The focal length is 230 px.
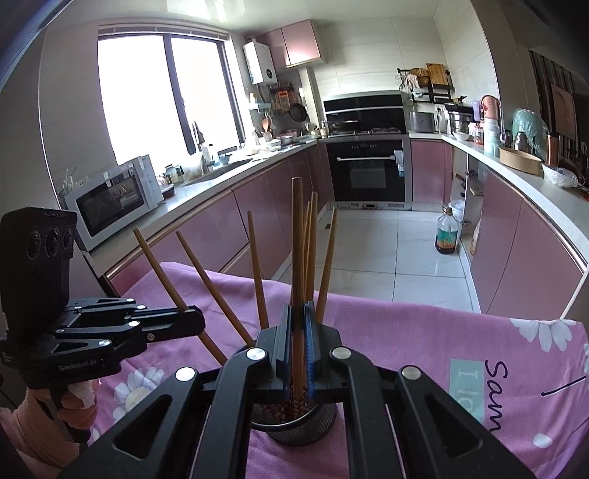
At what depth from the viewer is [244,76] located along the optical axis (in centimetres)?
172.4

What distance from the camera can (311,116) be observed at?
2.329m

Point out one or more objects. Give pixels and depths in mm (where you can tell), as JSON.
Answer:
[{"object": "tiled kitchen floor", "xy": [387, 251], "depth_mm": 1612}, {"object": "black mesh utensil cup", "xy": [306, 427]}]

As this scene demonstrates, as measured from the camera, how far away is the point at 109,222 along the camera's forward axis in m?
0.650

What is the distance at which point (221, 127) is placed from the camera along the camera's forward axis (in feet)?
5.965

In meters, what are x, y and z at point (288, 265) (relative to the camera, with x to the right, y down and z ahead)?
(-0.055, 0.080, 1.688)

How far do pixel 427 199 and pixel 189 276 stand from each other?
2194mm

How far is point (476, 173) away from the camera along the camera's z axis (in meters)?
1.019

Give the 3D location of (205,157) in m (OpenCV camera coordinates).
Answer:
(-0.644, -0.696, 1.411)

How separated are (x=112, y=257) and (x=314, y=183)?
1.809m

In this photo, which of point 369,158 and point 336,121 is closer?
point 369,158

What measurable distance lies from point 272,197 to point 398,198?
53.10 inches

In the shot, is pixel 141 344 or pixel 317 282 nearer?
pixel 141 344

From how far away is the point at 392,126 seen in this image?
6.383 feet

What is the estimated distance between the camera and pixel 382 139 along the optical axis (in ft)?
5.822

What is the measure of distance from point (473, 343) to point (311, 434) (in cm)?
22.0

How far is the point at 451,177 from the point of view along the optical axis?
154.6 cm
